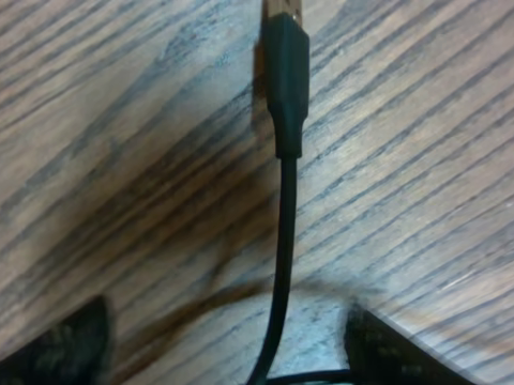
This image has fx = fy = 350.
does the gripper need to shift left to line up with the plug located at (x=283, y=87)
No
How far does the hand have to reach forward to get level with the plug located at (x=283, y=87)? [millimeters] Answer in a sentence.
In the pointing direction, the distance still to close between the jaws and the plug located at (x=283, y=87) is 24 millimeters.
